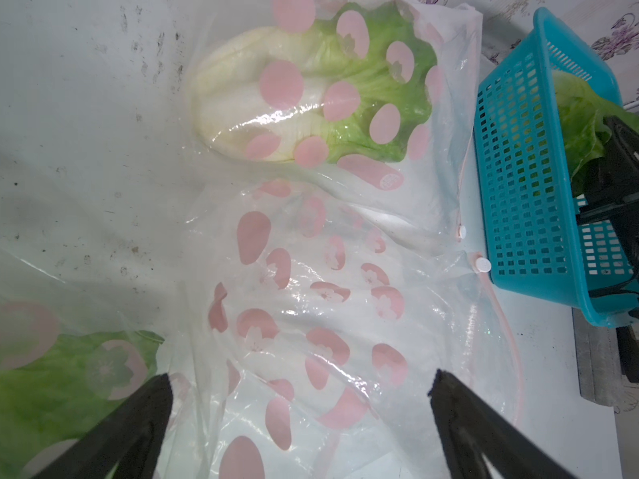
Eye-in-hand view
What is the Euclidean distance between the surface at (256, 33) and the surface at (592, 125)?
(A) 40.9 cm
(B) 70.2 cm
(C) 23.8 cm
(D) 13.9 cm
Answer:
(A) 40.9 cm
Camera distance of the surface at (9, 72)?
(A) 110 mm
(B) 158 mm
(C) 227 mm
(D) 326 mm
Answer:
(B) 158 mm
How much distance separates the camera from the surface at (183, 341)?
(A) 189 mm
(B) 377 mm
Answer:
(A) 189 mm
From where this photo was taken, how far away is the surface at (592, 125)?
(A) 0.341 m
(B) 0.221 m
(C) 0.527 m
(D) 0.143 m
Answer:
(A) 0.341 m
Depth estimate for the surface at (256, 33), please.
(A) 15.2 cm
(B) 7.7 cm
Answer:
(A) 15.2 cm
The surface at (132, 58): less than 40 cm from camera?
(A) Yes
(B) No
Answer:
(A) Yes
